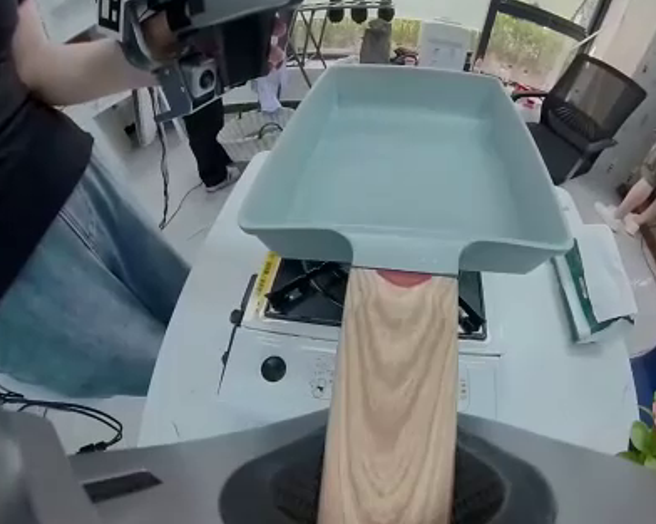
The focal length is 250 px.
Q: From the camera, how far is the spot at pixel (604, 107)?
A: About 80.9 cm.
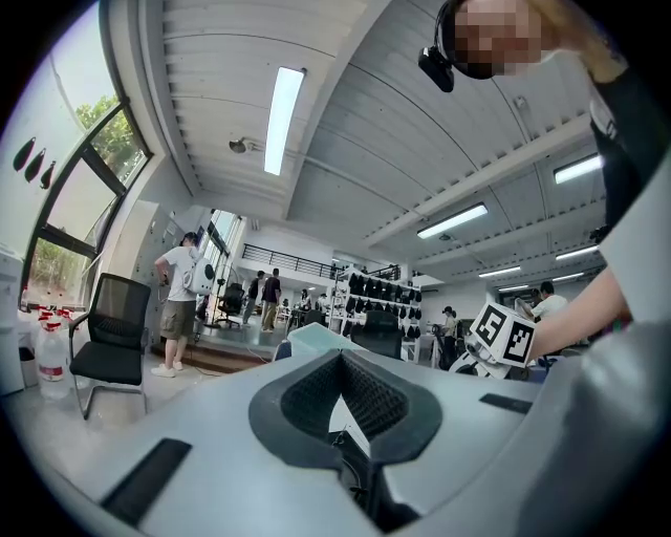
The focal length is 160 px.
Q: From the camera, how far is the spot at pixel (342, 407)?
A: About 47.5 cm.
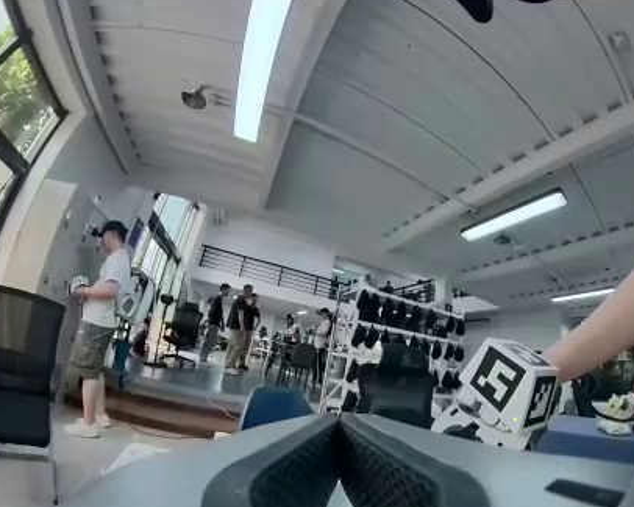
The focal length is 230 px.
Q: From the camera, how far is the spot at pixel (400, 131)?
A: About 202.8 cm.
